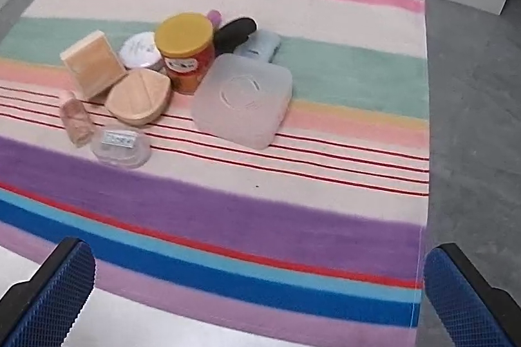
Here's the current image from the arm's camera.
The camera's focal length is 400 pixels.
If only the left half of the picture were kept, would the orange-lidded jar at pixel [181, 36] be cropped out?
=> no
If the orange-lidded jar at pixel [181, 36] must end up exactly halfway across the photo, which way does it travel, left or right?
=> right
